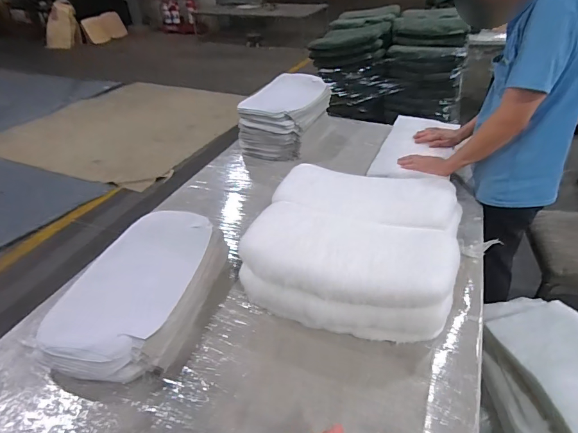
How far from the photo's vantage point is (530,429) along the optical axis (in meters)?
1.00

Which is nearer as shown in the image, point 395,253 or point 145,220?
point 395,253

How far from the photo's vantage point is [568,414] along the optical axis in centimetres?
90.5

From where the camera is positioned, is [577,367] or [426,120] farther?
[426,120]

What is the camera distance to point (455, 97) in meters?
2.25

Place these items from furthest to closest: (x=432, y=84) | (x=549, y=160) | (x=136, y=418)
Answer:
(x=432, y=84)
(x=549, y=160)
(x=136, y=418)

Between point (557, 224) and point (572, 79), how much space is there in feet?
2.91

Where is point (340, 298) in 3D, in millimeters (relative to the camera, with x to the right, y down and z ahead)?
(106, 168, 776)

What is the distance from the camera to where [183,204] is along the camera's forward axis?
4.332 feet

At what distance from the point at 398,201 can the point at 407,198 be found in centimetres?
2.6

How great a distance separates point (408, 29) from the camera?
2.29m

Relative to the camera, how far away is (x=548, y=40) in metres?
0.89

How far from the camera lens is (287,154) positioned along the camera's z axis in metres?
1.51

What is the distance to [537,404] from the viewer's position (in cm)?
100.2

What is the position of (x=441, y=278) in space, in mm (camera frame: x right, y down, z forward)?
(301, 123, 747)

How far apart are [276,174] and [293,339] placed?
73.0cm

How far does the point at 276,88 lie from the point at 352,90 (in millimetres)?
1099

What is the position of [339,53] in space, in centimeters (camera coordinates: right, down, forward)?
(31.4, -100.4, 240.0)

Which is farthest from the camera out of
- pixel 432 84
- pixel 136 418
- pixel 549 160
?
pixel 432 84

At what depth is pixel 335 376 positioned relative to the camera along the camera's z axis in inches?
29.77

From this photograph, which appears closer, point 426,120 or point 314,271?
point 314,271

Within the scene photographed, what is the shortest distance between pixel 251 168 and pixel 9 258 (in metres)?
1.72

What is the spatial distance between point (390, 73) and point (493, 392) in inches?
72.59
